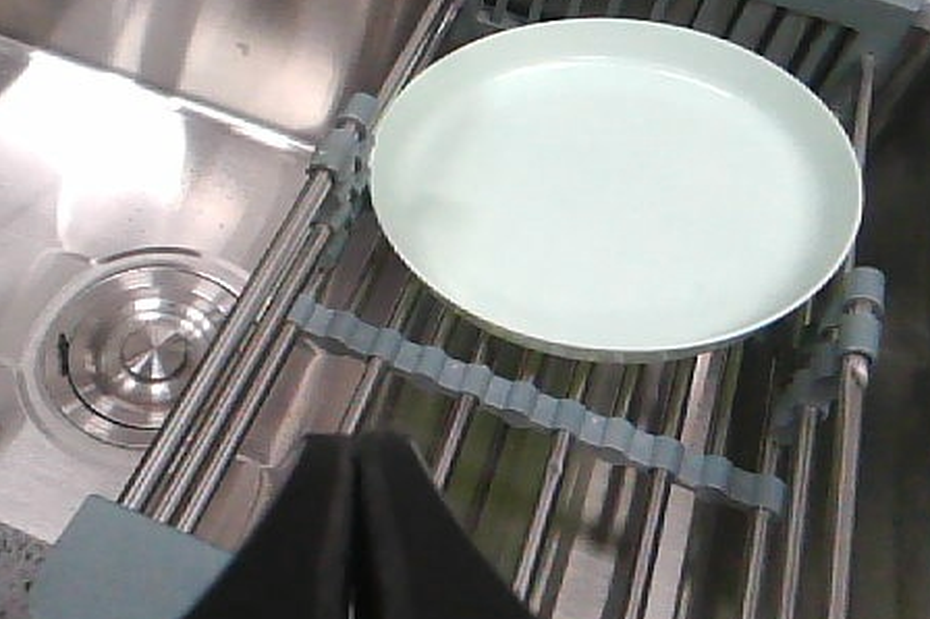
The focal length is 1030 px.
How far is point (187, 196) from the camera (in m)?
0.59
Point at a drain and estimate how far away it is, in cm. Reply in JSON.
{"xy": [135, 354], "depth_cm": 52.3}
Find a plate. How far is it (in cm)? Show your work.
Pixel: (615, 183)
Endpoints: (370, 190), (860, 190)
Size in the image = 860 - 370 = 490 px
True size: about 17.6 cm
Distance = focal length * true size / size in the image = 1030 * 17.6 / 490 = 37.0 cm
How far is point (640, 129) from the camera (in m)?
0.43
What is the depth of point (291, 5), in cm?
54.3
